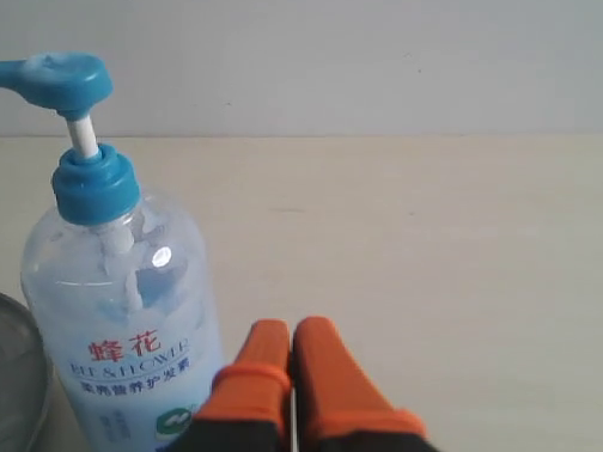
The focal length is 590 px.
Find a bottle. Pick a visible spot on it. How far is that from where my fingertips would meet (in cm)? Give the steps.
Where the fingertips would meet: at (293, 365), depth ≈ 12.0 cm
Bottle: at (126, 318), depth ≈ 25.9 cm
Ahead = object depth - fingertip depth = 25.9 - 12.0 = 13.9 cm
Right of the fingertips ≈ -7.1 cm
Down from the fingertips ≈ 1.8 cm
Distance = √(ahead² + right² + down²) = √(13.9² + (-7.1)² + 1.8²) = 15.7 cm
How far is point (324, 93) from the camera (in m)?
0.655
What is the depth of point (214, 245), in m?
0.539
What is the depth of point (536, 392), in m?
0.405
